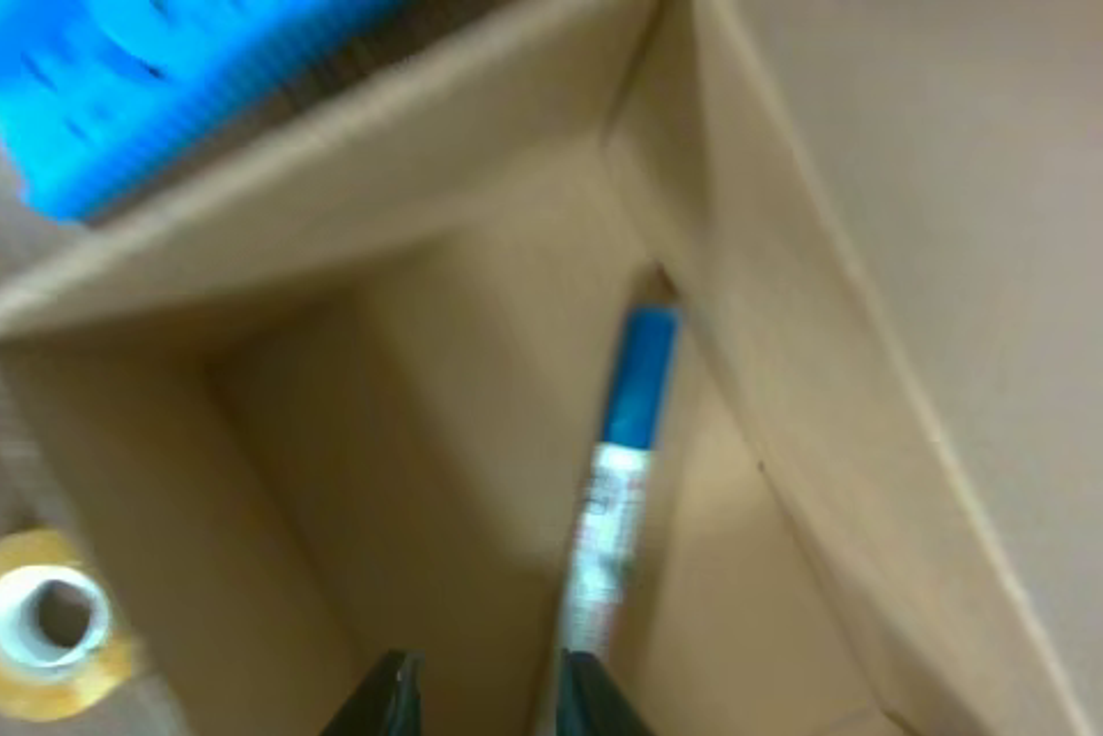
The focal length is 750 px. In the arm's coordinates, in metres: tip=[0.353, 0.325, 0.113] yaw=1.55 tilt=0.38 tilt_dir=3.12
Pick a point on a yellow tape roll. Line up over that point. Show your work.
Yellow tape roll: pixel (35, 677)
Spot straight below the gripper: (493, 512)
Gap right in the picture ≈ -0.129 m
Gap up in the picture ≈ -0.047 m
Picture right, in the arm's axes = (cos(yaw), sin(yaw)) = (cos(1.55), sin(1.55)) = (0.021, 1.000)
Picture up, in the arm's axes = (-sin(yaw), cos(yaw)) = (-1.000, 0.021)
Move = gap right × picture right + gap up × picture up = -0.129 × (0.021, 1.000) + (-0.047) × (-1.000, 0.021) = (0.044, -0.130) m
New position = tip + move = (0.353, 0.325) + (0.044, -0.130) = (0.397, 0.195) m
Distance to move = √(0.044² + (-0.130)²) = 0.137 m
Lined up to begin with (within 0.02 m)? 0.137 ≥ 0.02, so no
